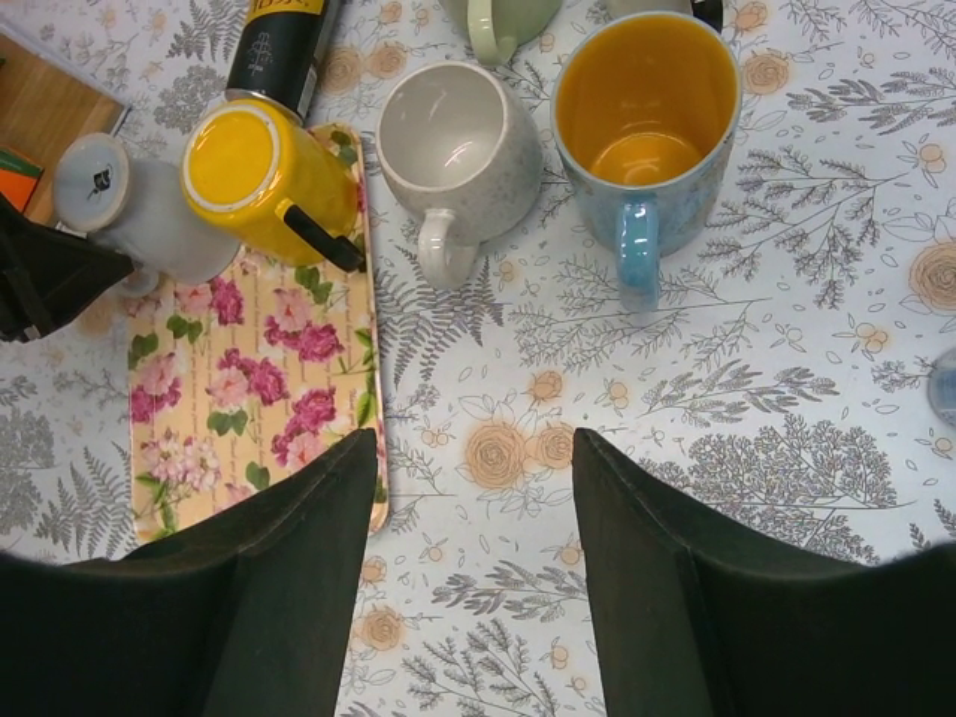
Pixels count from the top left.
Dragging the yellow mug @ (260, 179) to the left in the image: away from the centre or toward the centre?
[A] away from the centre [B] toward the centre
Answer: A
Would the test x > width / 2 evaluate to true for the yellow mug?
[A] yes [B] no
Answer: B
